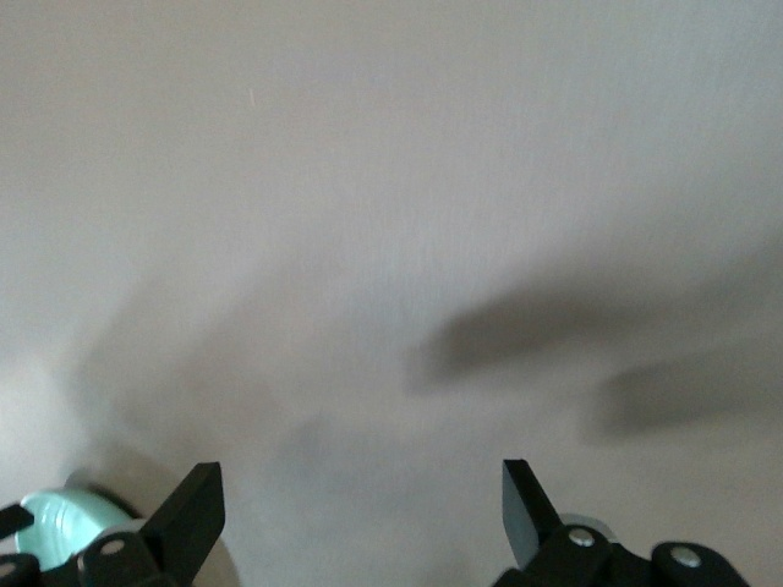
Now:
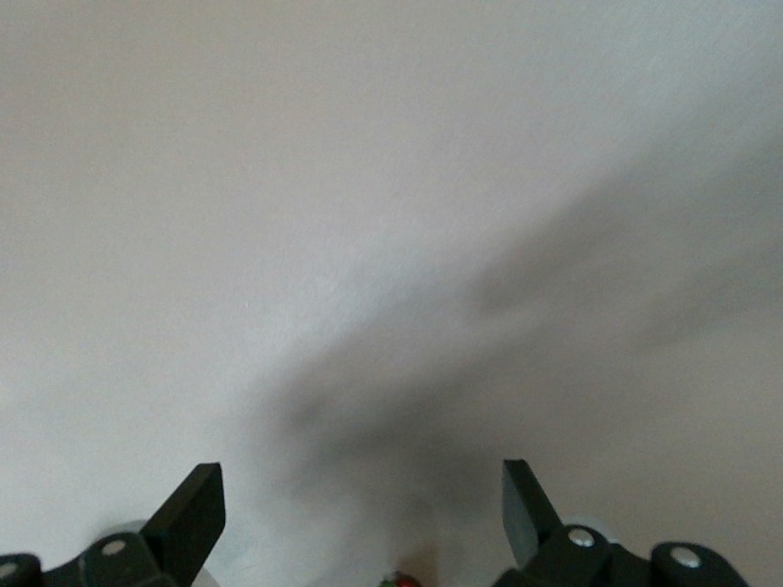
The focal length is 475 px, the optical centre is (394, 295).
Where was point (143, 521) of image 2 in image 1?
[127, 440]
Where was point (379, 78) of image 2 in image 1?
out of view
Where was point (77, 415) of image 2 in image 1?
[53, 298]
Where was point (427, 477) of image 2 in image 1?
[517, 351]
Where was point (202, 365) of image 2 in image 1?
[193, 202]
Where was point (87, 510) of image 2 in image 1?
[68, 427]
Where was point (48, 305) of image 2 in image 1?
[16, 146]
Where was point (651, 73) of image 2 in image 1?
out of view
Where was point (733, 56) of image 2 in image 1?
out of view
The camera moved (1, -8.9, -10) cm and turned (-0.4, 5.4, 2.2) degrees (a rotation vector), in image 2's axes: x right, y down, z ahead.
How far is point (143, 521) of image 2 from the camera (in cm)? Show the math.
Same point in image 1: (127, 440)
Lens distortion: small
Without the rotation = (127, 440) rotated by (0.4, -5.4, -2.2) degrees = (72, 457)
Shift in x = 72 − 143 = -71 px
Pixels from centre = 72 − 394 = -322 px
Depth = (focal length × move right − pixels from centre × move ahead) / shift = (475 × 1 − (-322) × (-10)) / (-71) = (475 − 3220) / (-71) = -2745 / (-71) = 38.7 cm
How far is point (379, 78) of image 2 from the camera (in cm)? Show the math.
Same point in image 1: out of view, so can't triangulate
Depth ≈ 22.4 cm
